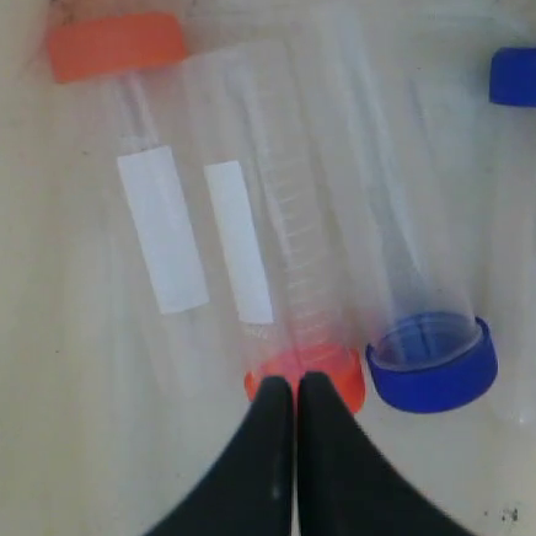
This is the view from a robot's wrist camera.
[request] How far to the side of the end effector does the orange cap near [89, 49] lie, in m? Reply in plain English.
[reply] The left/right displacement of the orange cap near [89, 49] relative to the tool tip is 0.048m left.
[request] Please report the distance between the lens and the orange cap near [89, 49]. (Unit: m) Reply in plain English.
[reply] Looking through the camera, the orange cap near [89, 49] is about 0.148m away.
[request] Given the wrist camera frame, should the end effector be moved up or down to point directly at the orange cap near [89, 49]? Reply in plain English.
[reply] In the wrist camera image, pointing straight at the orange cap near [89, 49] requires the gripper to move up.
